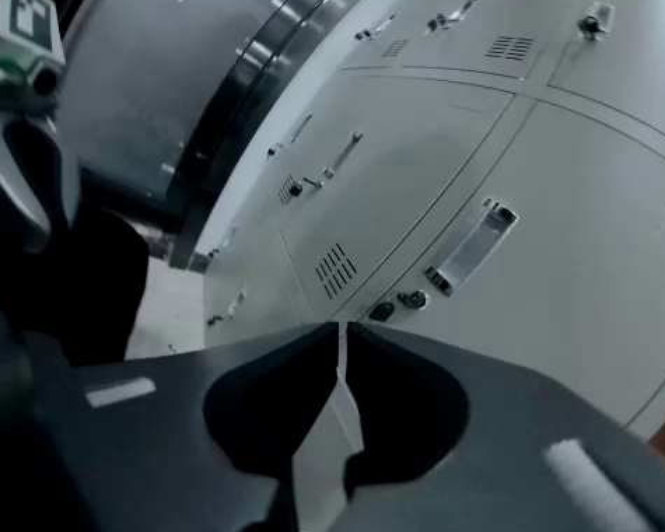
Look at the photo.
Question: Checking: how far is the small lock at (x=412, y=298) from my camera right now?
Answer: About 21.8 centimeters from the camera.

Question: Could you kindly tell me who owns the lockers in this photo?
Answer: I can't tell who owns the lockers from this photo.

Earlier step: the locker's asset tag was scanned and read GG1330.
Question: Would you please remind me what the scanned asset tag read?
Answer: It read GG1330

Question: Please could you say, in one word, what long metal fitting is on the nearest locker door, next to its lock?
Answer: Handle

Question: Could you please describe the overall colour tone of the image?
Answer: Cool and muted

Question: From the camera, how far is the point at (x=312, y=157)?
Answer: 43.7 centimeters from the camera.

